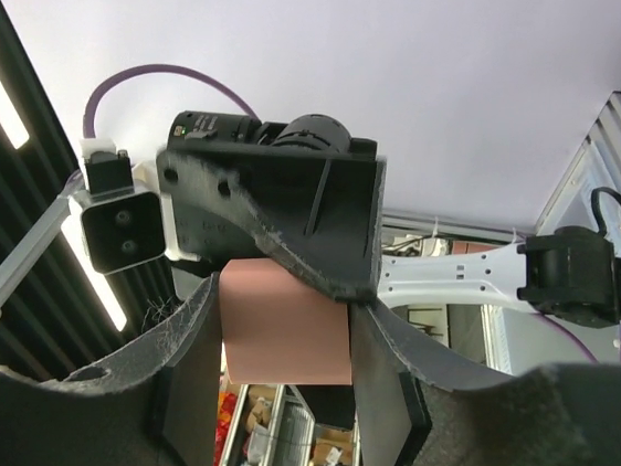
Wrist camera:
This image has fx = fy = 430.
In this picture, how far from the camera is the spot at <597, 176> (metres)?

0.625 meters

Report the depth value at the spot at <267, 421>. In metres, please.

4.086 meters

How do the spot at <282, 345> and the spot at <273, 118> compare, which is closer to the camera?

the spot at <282, 345>

